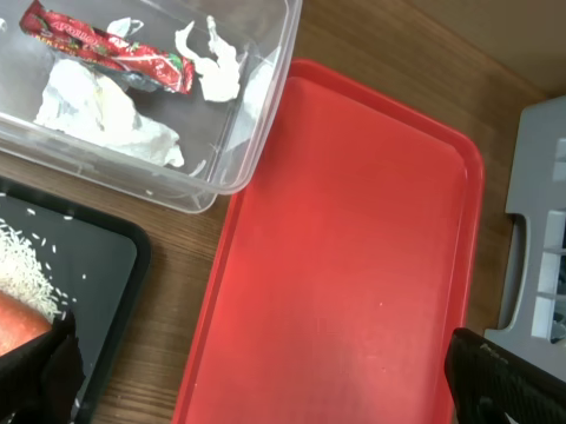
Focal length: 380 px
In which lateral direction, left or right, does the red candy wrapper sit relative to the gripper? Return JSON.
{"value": "left"}
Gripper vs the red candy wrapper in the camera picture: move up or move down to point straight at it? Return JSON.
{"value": "up"}
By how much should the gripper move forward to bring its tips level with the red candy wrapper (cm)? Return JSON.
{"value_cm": 26.4}
